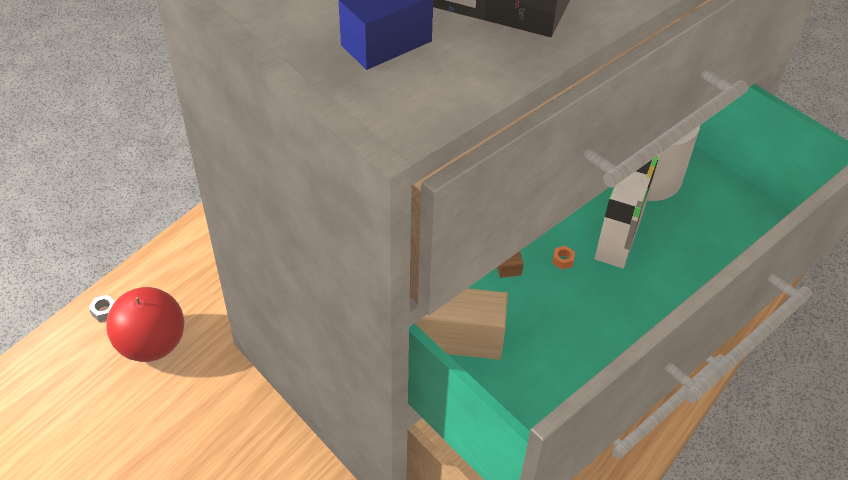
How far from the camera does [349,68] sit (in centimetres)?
65.1

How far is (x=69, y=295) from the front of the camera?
74.27 inches

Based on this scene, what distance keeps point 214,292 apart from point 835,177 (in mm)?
670

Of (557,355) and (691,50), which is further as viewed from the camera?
(557,355)

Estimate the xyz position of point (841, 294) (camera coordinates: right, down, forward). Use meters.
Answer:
(0.828, 0.108, 1.929)

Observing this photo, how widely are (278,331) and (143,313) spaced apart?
0.584 ft

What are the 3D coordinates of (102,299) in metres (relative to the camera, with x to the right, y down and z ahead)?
(-0.362, 0.067, 1.095)

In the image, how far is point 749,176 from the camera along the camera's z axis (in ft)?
3.313

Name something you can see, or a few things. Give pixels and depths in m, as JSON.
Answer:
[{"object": "nut", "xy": [565, 253], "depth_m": 0.939}]

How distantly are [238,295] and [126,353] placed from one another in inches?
6.06

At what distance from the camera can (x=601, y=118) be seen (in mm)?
707

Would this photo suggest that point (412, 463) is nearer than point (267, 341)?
Yes

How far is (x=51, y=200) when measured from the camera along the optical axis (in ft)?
6.712

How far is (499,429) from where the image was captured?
718 millimetres

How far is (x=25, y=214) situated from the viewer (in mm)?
2019

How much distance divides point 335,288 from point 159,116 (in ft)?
5.242

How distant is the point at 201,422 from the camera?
3.319 ft

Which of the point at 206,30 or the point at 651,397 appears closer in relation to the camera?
the point at 206,30
